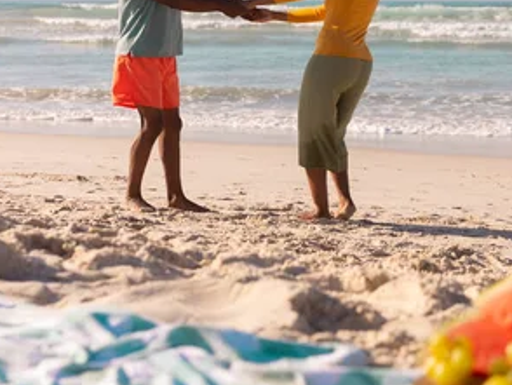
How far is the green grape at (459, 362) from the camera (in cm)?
225.0
